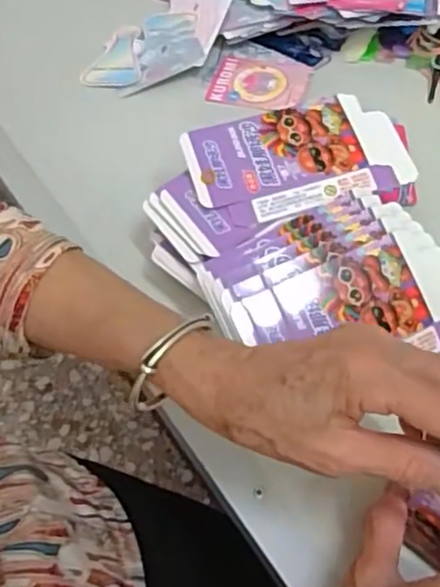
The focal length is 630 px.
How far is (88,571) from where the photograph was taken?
397 millimetres

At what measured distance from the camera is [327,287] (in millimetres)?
401

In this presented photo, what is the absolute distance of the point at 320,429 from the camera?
0.27 meters

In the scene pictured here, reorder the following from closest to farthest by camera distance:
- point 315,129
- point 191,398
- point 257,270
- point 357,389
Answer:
point 357,389, point 191,398, point 257,270, point 315,129

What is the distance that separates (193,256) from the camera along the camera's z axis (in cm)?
41.5

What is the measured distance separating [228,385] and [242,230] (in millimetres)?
153

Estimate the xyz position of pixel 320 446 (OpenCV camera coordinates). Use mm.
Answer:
(43, 66, 275)

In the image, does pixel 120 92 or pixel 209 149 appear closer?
pixel 209 149

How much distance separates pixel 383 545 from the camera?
314 millimetres

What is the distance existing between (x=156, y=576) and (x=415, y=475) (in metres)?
0.32

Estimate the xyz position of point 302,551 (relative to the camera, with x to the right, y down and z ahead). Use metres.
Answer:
(0.046, 0.142, 0.355)

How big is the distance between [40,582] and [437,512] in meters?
0.22

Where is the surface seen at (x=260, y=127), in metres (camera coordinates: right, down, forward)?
(0.029, -0.118, 0.445)

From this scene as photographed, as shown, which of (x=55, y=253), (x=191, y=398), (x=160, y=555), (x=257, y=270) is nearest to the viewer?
(x=191, y=398)

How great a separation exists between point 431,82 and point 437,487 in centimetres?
39.1

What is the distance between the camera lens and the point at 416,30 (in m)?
0.55

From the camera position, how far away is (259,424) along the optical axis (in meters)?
0.28

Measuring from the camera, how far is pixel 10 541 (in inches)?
14.69

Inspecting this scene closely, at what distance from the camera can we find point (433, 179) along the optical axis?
0.49 meters

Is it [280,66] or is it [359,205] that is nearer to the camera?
[359,205]

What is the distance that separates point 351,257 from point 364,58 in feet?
0.85

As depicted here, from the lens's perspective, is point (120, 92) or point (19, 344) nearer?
point (19, 344)

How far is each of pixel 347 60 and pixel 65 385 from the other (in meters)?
0.79
